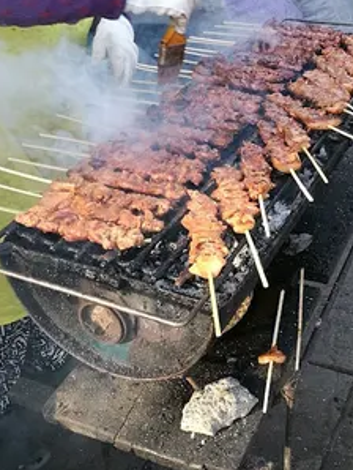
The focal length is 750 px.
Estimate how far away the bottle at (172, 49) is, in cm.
296.7
